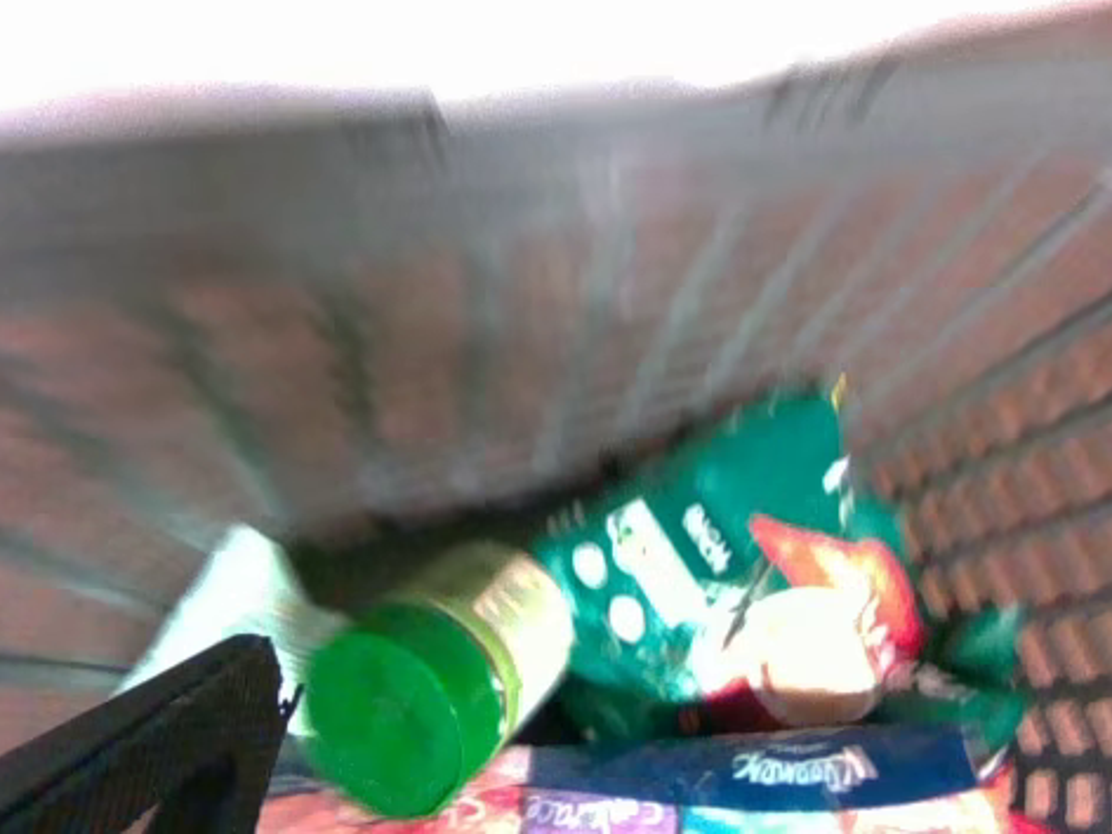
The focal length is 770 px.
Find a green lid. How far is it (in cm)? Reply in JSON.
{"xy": [404, 705], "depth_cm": 24.2}
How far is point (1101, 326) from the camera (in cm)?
29.0
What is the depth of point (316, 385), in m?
0.225
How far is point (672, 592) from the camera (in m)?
0.309
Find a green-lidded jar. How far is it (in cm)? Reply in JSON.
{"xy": [439, 670], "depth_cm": 24.1}
